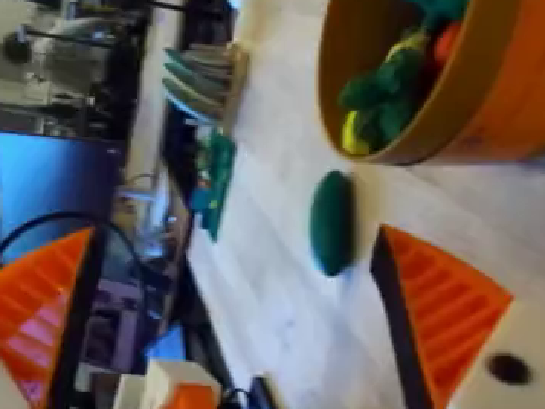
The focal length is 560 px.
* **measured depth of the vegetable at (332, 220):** 468 millimeters
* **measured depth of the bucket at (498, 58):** 225 millimeters
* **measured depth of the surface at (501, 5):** 214 millimeters
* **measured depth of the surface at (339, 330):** 476 millimeters
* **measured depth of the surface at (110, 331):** 2022 millimeters
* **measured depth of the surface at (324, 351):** 498 millimeters
